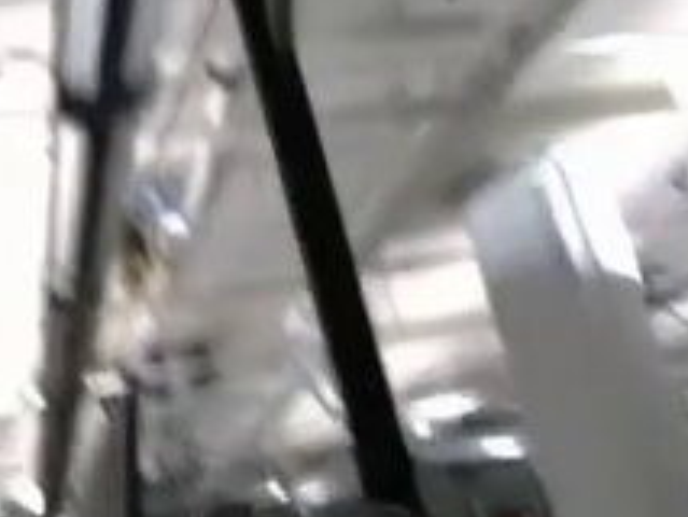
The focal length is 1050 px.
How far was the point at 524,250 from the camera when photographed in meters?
3.00

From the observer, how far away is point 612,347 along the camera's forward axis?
108.99 inches

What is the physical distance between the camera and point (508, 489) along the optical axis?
3.84 meters

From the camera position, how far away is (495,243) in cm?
309.5

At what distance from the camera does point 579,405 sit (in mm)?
2802

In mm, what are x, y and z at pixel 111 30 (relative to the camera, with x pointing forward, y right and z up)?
(1604, -358, 345)

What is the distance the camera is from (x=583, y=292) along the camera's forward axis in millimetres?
2833

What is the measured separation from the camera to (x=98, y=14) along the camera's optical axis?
1.58 m

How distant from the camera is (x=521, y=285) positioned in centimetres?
299.6

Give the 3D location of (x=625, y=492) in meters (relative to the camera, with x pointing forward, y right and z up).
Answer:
(2.664, 0.691, -0.589)

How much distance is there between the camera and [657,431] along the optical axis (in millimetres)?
2668
